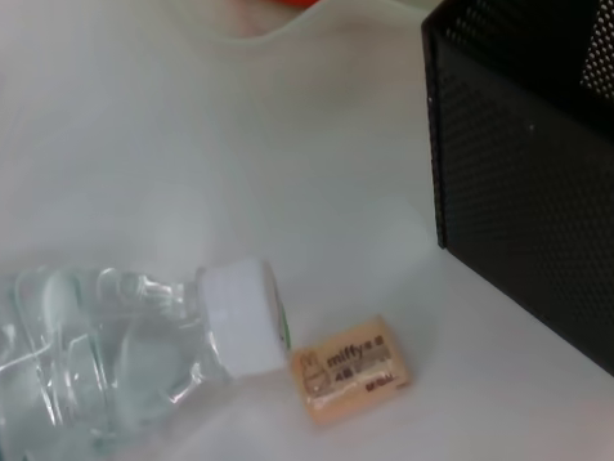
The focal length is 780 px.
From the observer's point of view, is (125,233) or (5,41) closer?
(125,233)

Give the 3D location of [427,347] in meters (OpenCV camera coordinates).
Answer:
(0.037, 0.036, 0.240)

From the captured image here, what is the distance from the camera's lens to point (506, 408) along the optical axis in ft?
0.751

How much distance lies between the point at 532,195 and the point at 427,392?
0.271ft

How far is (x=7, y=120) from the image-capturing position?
307 millimetres

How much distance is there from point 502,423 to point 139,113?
0.171 m

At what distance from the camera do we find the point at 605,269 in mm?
177

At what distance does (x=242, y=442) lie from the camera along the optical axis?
0.237 m

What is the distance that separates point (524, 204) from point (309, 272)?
0.092m

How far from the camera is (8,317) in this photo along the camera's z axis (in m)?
0.206

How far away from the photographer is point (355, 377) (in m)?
0.229

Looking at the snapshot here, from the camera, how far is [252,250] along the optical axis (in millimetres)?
264

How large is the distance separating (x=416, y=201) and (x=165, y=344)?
103mm

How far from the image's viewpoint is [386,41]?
0.292 meters

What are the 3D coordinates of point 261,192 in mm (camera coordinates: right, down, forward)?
(-16, -13, 273)

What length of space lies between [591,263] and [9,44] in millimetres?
251

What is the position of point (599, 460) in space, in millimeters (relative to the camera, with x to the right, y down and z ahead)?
(80, 63, 219)

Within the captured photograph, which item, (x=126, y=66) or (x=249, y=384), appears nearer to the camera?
(x=249, y=384)

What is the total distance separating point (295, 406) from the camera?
23.9 centimetres

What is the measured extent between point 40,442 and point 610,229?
0.144 meters

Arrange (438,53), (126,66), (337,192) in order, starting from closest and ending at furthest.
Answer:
(438,53) → (337,192) → (126,66)

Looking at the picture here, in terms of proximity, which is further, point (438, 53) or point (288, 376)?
point (288, 376)

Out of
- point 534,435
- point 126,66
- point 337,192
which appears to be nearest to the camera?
point 534,435
